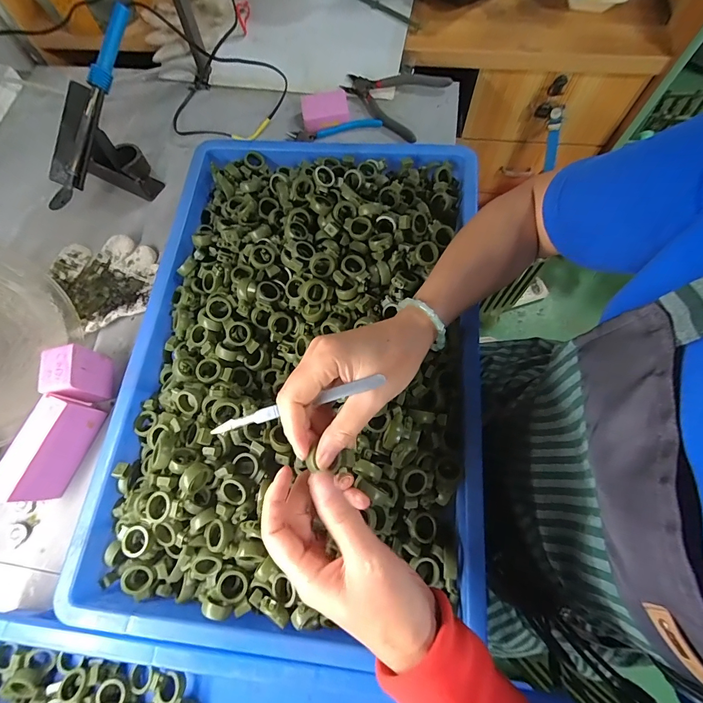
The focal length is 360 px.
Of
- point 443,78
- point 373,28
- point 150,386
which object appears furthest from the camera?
point 373,28

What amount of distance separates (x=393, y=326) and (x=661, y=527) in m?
0.200

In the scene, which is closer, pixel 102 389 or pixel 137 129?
pixel 102 389

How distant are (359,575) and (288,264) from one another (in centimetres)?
30.1

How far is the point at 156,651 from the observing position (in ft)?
0.992

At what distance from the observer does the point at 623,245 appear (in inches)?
11.54

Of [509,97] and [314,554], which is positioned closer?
[314,554]

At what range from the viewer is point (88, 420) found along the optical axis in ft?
1.413

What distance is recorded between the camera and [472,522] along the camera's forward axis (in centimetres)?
32.6

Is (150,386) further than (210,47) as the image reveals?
No

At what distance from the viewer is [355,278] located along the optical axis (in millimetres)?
393

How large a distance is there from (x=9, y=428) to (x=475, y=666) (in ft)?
1.702

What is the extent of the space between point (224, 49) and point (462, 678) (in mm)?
931

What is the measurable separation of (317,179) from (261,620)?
456 mm

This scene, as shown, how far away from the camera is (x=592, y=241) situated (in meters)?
0.308

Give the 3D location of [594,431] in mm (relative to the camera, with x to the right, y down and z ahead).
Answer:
(174, 57, 260)

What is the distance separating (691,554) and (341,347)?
0.744 feet

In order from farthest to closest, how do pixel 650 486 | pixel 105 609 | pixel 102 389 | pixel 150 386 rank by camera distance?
pixel 102 389
pixel 150 386
pixel 105 609
pixel 650 486

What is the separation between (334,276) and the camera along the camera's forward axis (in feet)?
1.283

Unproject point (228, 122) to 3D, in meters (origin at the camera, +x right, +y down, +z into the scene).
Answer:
(-0.216, -0.402, 0.636)

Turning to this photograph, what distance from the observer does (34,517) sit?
42.0 centimetres

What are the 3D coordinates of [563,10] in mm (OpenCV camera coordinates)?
(382, -613, 652)

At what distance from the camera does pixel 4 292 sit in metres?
0.428
